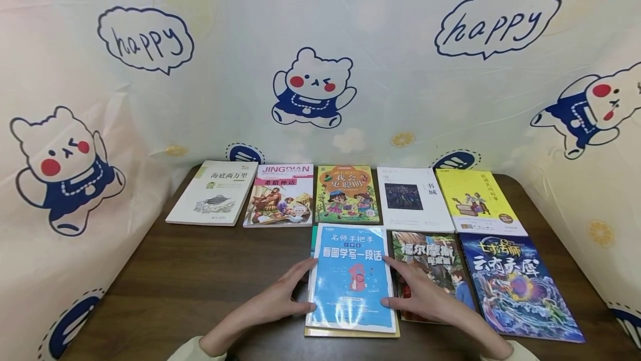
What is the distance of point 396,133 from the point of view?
62.4cm

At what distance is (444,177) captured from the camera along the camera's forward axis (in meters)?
0.709

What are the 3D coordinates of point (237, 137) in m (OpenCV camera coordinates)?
(-0.266, -0.136, 0.677)

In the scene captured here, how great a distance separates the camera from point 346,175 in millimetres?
711

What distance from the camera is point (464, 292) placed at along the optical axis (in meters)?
0.477

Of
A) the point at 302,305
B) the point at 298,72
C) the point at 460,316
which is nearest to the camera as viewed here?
the point at 460,316

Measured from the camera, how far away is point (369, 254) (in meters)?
0.501

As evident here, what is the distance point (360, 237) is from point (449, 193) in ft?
1.032

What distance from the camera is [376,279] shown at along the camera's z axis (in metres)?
0.463

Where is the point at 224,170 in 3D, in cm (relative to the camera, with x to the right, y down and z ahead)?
(-32.1, -3.4, 72.1)

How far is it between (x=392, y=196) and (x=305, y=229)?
26.3cm

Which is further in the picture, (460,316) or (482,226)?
(482,226)

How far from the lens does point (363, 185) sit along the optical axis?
68.1 centimetres

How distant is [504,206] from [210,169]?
2.801 ft

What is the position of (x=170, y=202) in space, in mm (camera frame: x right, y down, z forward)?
(-437, 68, 646)

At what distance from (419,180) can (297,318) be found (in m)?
0.510

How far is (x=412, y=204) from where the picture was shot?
2.099ft

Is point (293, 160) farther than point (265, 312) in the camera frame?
Yes

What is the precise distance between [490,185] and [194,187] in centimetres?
85.8

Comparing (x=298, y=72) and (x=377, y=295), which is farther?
(x=298, y=72)

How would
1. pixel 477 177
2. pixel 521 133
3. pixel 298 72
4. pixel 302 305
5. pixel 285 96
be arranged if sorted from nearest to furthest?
pixel 302 305
pixel 298 72
pixel 285 96
pixel 521 133
pixel 477 177

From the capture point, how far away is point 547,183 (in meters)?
0.613

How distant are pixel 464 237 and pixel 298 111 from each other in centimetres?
52.6
